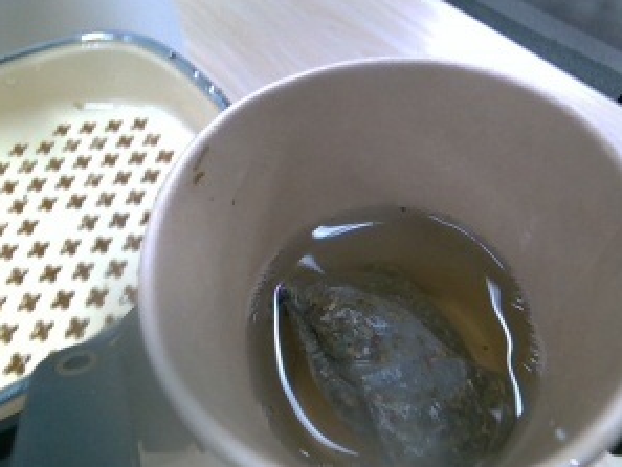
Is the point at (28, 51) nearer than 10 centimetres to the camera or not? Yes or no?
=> No.
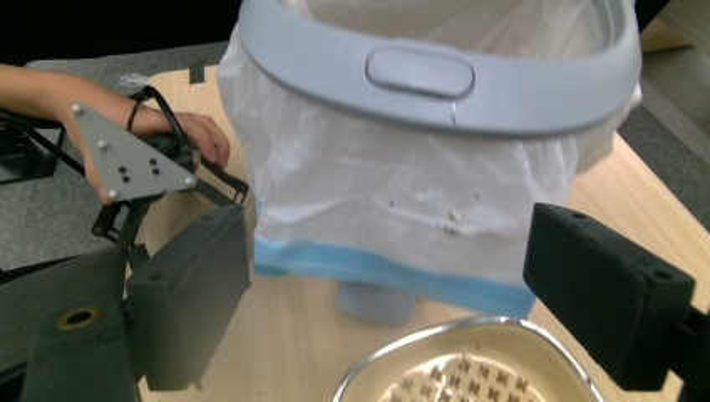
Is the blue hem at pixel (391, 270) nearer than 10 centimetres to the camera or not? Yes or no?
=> No.
